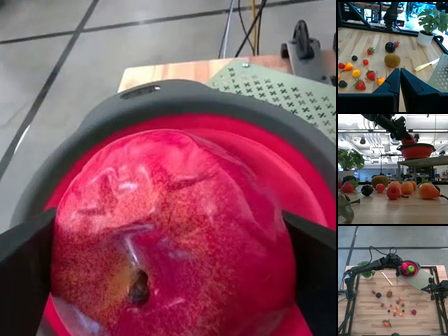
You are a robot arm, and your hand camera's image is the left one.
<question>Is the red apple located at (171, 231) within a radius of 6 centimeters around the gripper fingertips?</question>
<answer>yes</answer>
